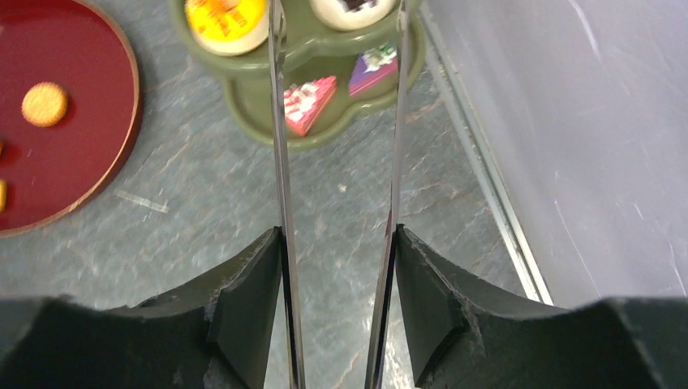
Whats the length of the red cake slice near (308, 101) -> approximately 61 mm
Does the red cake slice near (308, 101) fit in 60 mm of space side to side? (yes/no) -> yes
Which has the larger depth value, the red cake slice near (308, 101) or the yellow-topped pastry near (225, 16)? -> the red cake slice
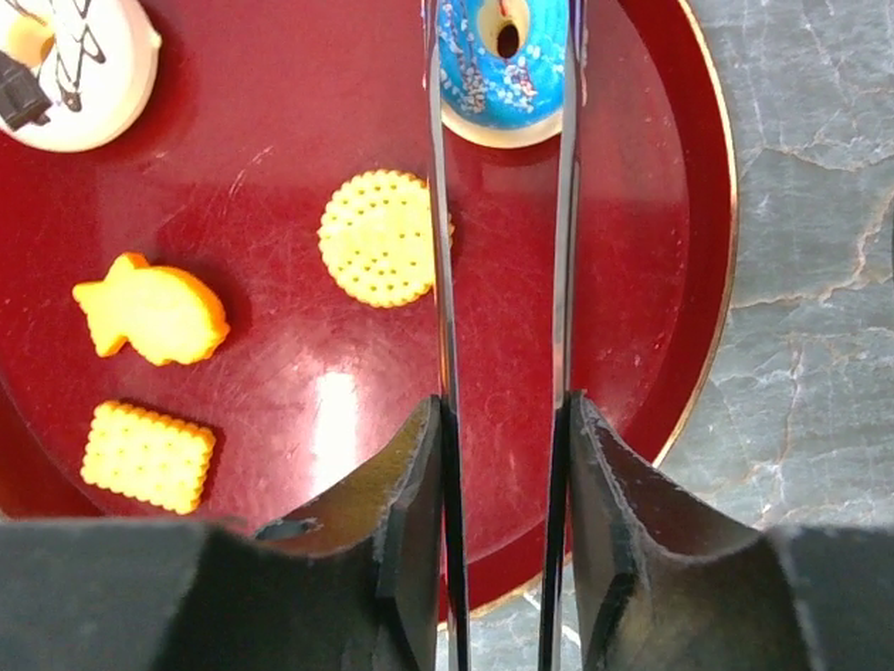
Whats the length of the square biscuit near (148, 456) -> approximately 48 mm
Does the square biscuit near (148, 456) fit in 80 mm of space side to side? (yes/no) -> yes
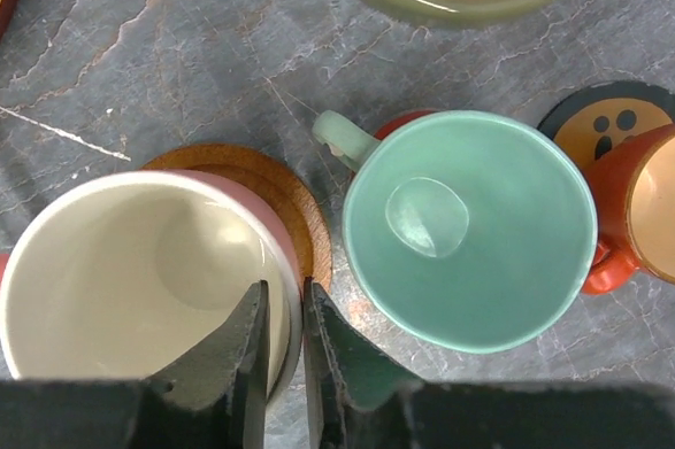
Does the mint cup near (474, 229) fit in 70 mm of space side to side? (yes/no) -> no
